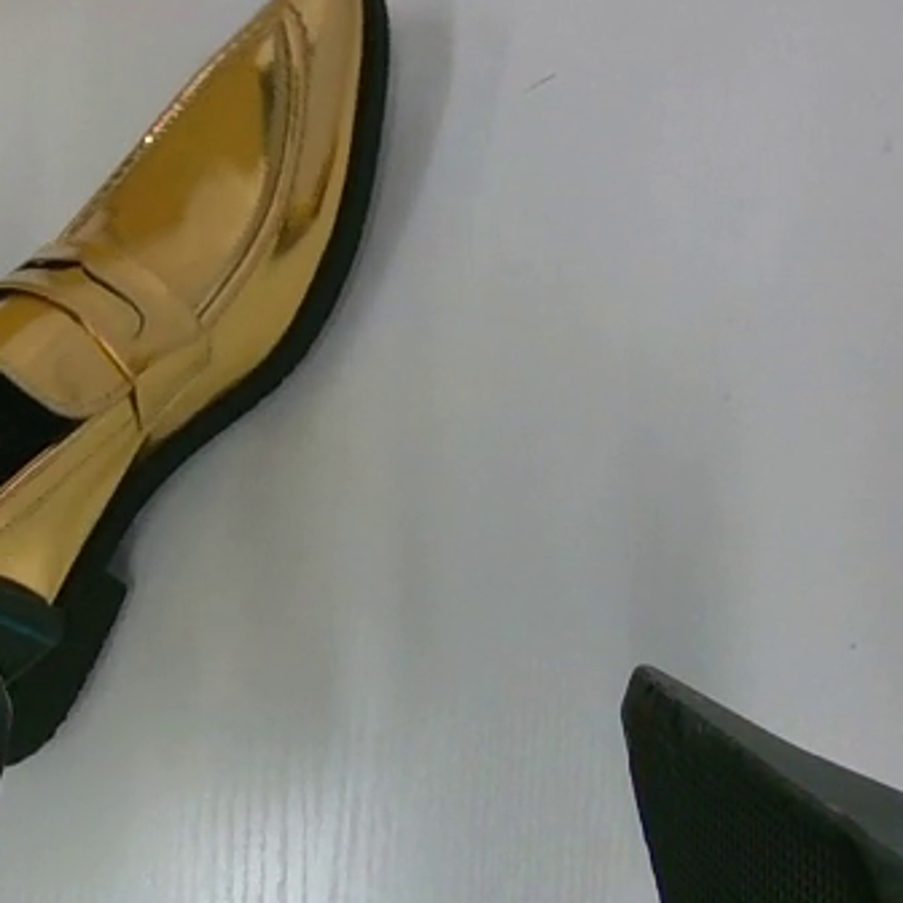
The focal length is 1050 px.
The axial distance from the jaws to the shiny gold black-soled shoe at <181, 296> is 18 centimetres.
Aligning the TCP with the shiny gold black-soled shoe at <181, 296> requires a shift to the left.
